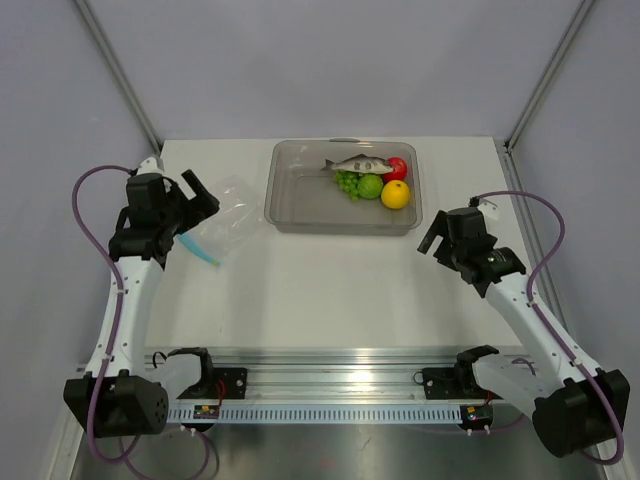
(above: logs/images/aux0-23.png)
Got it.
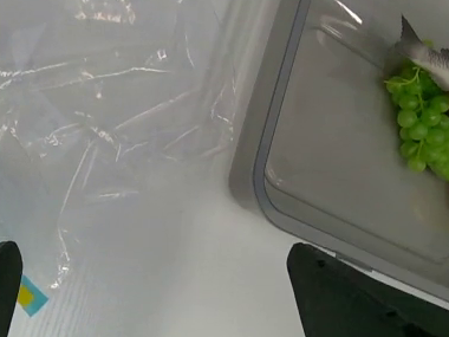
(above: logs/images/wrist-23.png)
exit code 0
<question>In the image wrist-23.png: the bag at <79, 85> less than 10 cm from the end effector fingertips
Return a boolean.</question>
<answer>False</answer>
